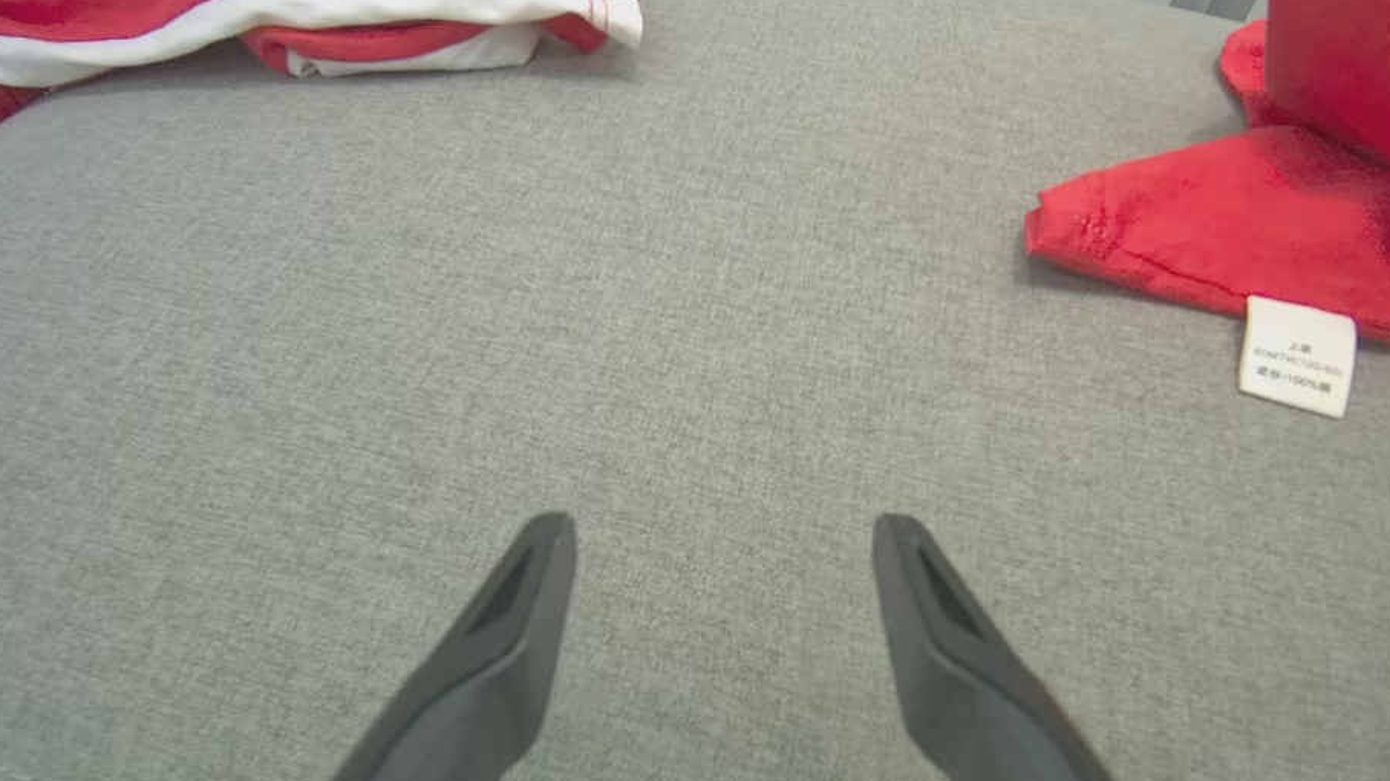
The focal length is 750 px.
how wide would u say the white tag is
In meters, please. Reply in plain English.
To fit around the white tag, the fingers should spread 0.027 m.
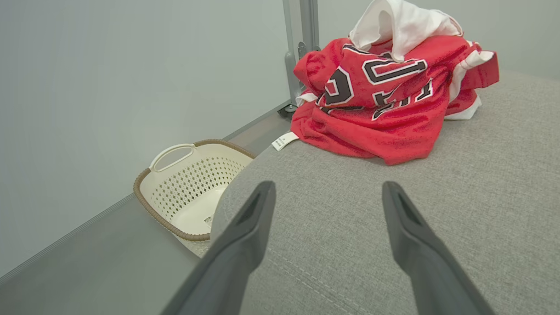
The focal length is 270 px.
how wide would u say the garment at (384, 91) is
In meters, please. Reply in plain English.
To fit around the garment at (384, 91), the fingers should spread 0.194 m.
